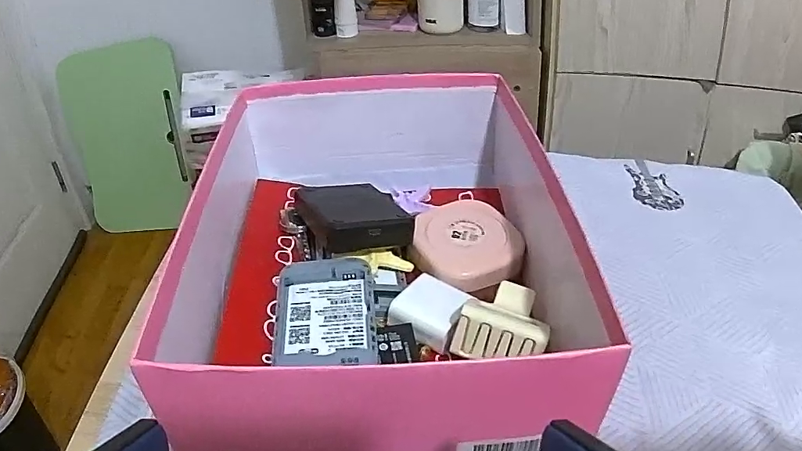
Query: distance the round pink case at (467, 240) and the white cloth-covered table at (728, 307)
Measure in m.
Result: Roughly 0.207 meters.
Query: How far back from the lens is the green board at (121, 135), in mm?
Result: Roughly 1555 millimeters from the viewpoint.
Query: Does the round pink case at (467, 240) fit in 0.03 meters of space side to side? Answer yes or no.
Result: no
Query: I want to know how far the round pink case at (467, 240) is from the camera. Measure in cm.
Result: Roughly 39.0 centimeters from the viewpoint.
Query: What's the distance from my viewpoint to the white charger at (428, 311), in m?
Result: That's 0.351 meters.
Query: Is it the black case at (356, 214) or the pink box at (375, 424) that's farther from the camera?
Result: The black case is deeper.
